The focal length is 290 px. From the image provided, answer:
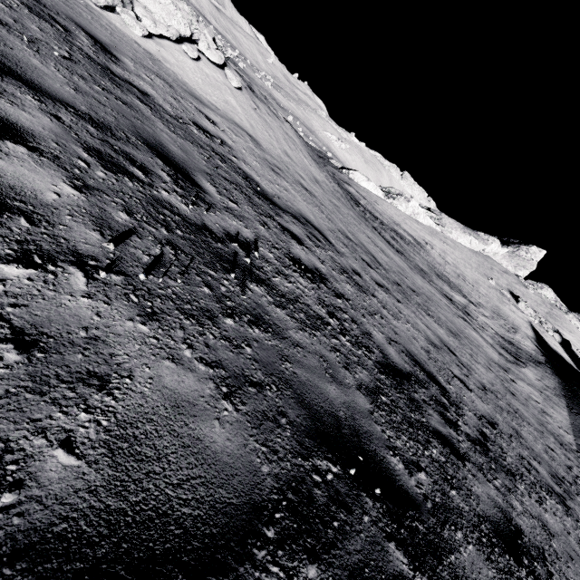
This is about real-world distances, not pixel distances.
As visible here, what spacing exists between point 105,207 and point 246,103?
412 inches

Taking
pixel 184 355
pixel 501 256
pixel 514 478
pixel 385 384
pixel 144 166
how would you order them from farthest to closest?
pixel 501 256, pixel 514 478, pixel 385 384, pixel 144 166, pixel 184 355

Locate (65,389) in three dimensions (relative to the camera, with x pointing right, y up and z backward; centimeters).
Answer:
(-95, -42, -123)

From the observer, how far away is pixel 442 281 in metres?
21.2

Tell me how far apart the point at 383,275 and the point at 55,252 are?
9046 mm

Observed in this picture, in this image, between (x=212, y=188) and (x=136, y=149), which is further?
(x=212, y=188)

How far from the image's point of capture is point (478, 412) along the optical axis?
21.0 feet

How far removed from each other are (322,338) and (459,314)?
15527 millimetres

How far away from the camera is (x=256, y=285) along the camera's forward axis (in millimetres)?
3225

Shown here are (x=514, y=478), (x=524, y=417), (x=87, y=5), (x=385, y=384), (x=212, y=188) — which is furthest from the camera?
(x=524, y=417)

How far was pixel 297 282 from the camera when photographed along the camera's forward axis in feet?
13.8

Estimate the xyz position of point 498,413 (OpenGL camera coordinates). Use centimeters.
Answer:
(570, -338, -792)

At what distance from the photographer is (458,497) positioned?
3.01 meters

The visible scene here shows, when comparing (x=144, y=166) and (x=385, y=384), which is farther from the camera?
(x=385, y=384)

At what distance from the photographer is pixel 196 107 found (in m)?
7.04

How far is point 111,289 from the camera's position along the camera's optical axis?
5.70 ft

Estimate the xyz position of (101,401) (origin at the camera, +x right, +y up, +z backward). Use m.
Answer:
(-0.83, -0.49, -1.28)

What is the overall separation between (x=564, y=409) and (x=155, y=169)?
21254mm

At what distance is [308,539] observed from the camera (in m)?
1.48

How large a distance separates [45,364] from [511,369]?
1861cm

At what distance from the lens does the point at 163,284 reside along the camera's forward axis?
2117mm

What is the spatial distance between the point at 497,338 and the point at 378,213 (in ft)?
39.9

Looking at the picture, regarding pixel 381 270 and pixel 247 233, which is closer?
pixel 247 233
